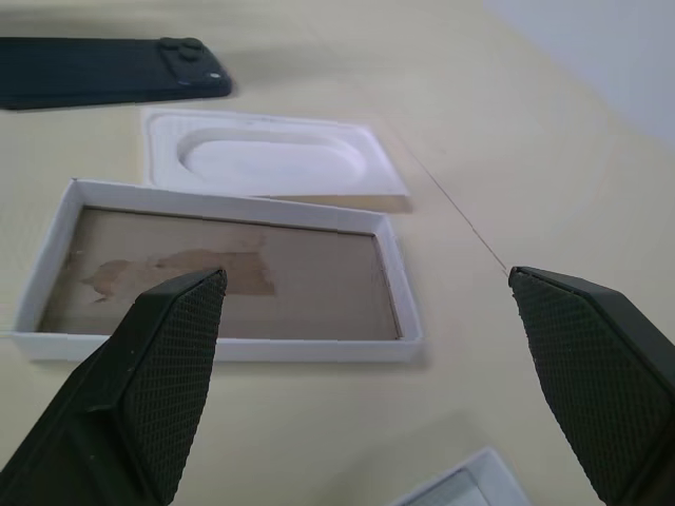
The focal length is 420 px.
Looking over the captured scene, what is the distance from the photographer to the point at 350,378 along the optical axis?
20.0cm

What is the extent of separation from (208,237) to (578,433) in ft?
0.65

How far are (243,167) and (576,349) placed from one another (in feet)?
0.81

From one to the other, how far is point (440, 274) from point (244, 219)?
0.12 metres

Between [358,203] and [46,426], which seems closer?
[46,426]

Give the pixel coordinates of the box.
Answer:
[228,264]

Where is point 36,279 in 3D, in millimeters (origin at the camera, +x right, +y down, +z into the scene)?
(-131, 12, 182)

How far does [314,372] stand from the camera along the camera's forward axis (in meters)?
0.20

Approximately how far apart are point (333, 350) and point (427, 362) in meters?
0.05

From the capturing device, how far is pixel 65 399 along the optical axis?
5.8cm

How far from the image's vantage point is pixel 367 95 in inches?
15.81

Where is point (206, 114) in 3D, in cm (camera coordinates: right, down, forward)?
(-9.4, -10.3, 30.9)

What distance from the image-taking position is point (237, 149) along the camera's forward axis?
30.0 centimetres

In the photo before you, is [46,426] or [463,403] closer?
[46,426]

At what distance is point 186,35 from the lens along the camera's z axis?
1.325 feet

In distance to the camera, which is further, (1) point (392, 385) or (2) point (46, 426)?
(1) point (392, 385)

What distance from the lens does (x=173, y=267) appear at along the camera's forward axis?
21.4 cm

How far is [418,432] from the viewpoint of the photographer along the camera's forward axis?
0.19m
